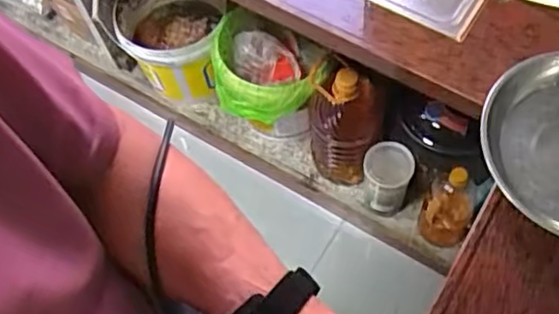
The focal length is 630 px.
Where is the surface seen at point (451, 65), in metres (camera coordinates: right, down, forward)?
(0.211, -0.112, 0.749)

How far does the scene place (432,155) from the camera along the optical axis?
1.29 metres

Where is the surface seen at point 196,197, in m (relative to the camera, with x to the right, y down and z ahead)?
(-0.054, 0.026, 0.418)

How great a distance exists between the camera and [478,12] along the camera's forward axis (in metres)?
0.79

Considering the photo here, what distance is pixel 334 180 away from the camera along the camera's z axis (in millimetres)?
1459

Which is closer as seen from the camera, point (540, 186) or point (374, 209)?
point (540, 186)

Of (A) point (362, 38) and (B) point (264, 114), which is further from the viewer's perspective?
(B) point (264, 114)

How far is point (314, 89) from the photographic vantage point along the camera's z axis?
4.064 ft

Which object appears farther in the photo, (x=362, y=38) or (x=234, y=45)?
(x=234, y=45)

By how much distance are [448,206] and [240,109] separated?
48.8 cm

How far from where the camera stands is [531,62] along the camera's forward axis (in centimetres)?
70.1

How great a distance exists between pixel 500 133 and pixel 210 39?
820mm

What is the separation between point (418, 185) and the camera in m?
1.35

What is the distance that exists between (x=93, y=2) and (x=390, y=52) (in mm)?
818

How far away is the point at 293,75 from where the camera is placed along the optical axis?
134.6cm

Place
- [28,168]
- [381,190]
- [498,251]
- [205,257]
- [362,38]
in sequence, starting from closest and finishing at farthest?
[28,168], [205,257], [498,251], [362,38], [381,190]

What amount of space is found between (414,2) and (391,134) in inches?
21.57

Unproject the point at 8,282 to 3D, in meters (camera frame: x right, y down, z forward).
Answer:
(-0.125, 0.058, 0.308)

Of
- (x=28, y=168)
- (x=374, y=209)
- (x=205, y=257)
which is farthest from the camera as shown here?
(x=374, y=209)

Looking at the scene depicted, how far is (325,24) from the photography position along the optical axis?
78.1 cm

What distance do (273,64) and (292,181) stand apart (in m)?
0.31

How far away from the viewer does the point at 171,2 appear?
1520 millimetres

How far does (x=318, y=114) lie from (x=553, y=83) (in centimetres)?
61.7
